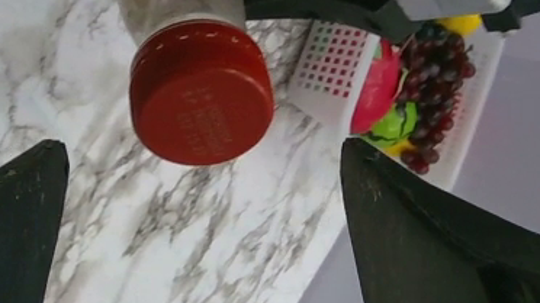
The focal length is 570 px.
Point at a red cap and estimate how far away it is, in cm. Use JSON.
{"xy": [202, 103], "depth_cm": 14.9}
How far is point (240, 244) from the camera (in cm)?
63.6
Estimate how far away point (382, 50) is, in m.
0.583
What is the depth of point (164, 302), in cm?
56.6
